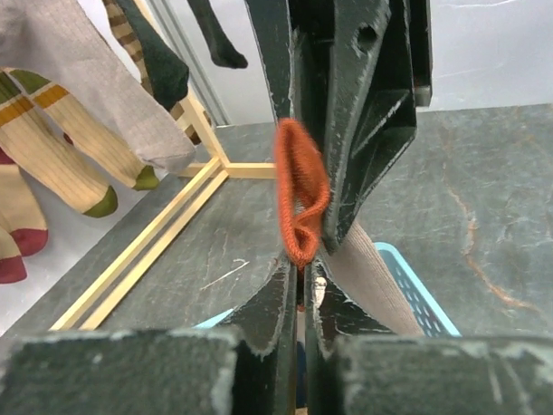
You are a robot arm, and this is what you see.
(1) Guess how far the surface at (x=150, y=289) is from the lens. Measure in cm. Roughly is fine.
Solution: approx. 54 cm
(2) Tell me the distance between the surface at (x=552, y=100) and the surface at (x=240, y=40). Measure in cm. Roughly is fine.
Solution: approx. 55 cm
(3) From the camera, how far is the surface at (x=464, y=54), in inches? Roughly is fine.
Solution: approx. 22 in
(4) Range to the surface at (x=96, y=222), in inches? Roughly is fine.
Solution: approx. 28 in
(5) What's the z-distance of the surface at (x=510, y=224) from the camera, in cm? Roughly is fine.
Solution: approx. 39 cm
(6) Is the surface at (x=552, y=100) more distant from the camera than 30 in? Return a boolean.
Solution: false
